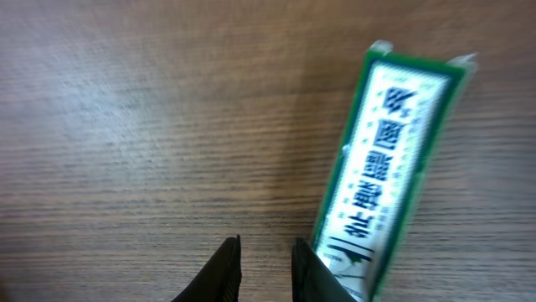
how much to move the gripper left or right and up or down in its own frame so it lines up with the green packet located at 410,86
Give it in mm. Right by 49 millimeters, then up by 53 millimeters.
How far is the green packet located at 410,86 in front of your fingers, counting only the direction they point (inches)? 0.8 inches.
